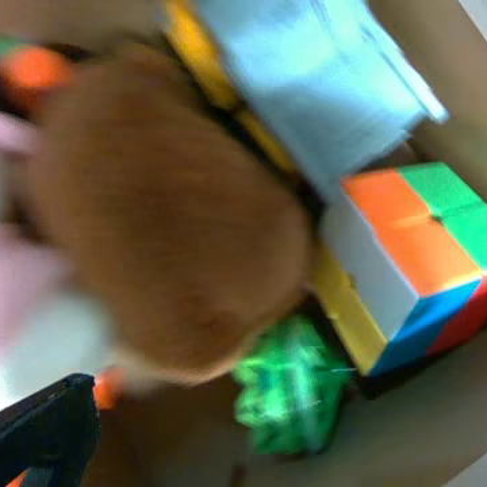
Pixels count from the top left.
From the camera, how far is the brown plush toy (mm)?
113 mm
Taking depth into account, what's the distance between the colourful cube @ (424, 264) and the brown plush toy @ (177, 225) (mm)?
71 mm
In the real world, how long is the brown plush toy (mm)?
85 mm
